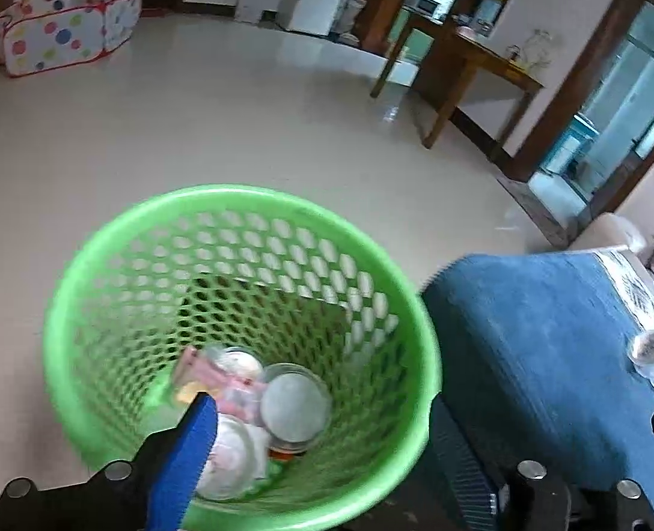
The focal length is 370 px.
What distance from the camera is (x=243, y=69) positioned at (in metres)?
2.309

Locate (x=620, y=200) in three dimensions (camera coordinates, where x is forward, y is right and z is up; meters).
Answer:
(1.790, 1.863, 0.472)

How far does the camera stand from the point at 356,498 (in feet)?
0.558

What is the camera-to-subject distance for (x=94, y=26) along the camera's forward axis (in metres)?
1.682

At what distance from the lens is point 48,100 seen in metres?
1.444

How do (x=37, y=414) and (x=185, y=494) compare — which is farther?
(x=37, y=414)

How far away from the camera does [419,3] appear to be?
3.904 m

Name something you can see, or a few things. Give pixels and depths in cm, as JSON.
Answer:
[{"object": "round lid", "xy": [295, 405], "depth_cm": 36.6}, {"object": "floor", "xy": [142, 123], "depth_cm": 150.9}, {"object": "pink wrapper", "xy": [226, 384], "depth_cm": 37.9}]

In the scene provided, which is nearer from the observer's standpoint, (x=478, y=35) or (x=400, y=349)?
(x=400, y=349)

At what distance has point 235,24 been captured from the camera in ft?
10.778

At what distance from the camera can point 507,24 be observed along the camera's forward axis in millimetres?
2265

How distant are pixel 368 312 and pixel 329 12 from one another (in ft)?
14.340

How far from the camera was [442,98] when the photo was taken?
2975mm

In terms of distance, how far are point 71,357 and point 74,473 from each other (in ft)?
2.173

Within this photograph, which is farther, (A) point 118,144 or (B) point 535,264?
(A) point 118,144

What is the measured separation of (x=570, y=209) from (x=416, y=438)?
340.8 cm

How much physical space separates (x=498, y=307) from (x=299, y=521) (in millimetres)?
217

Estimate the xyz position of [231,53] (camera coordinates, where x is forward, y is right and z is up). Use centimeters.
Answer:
(252.8, -73.5, 170.4)
